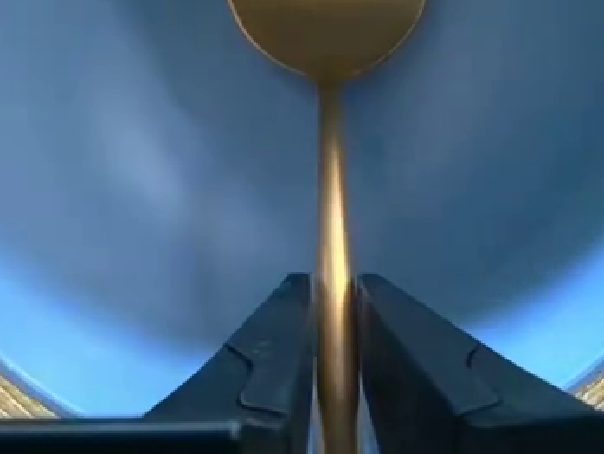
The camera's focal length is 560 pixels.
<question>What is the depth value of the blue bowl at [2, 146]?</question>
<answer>Roughly 4.4 in</answer>
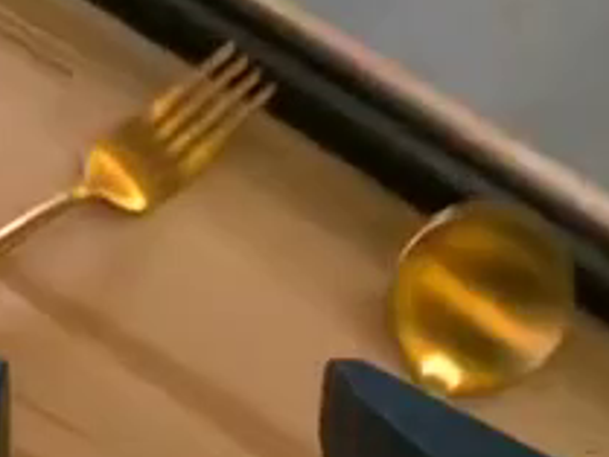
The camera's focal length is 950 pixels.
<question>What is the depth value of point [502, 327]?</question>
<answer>Roughly 11.1 in</answer>
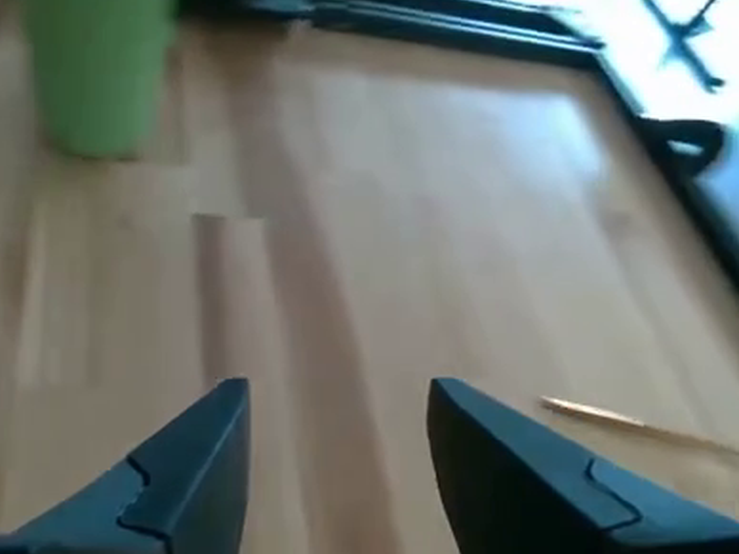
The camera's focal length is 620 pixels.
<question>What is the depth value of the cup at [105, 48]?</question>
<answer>Roughly 12.0 in</answer>
